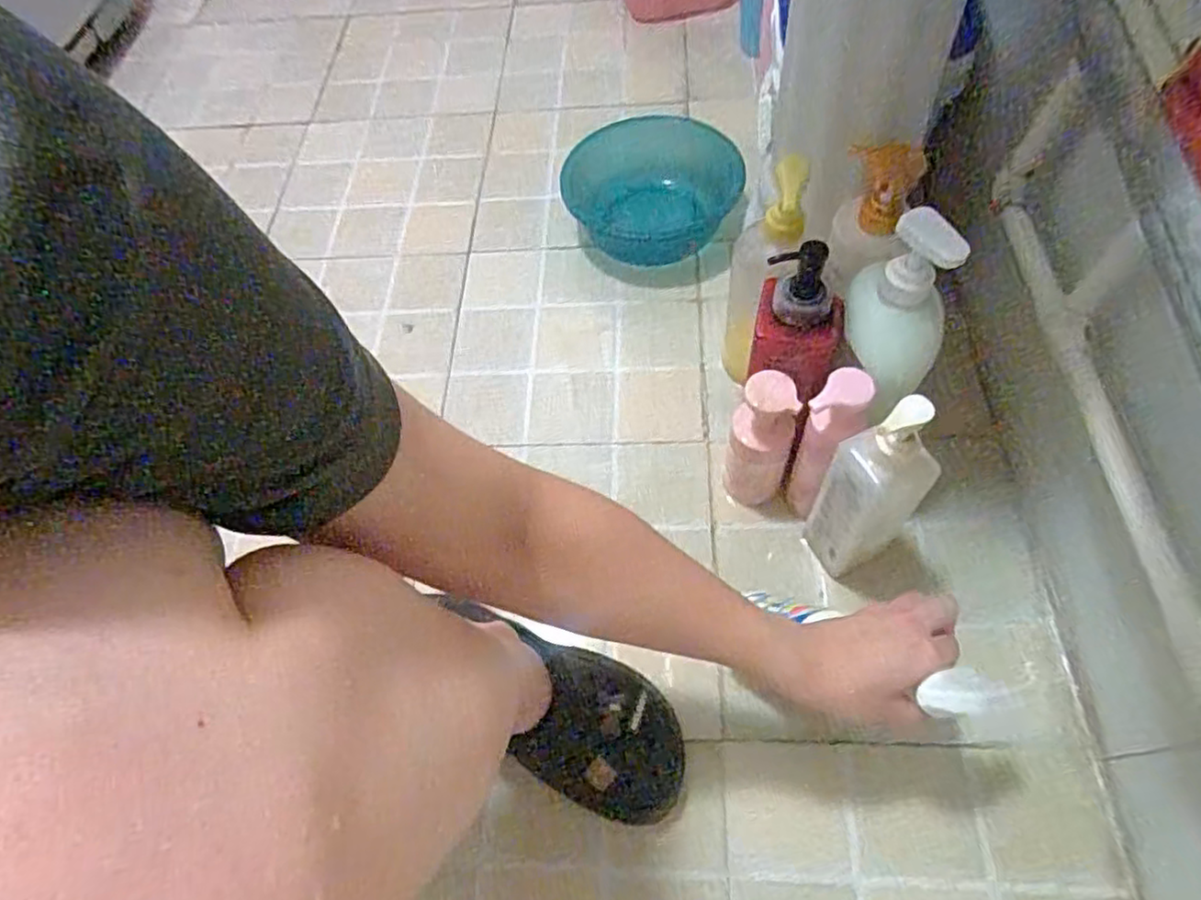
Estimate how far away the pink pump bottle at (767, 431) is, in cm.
63.1
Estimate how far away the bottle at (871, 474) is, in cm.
55.7
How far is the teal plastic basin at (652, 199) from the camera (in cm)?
90.0
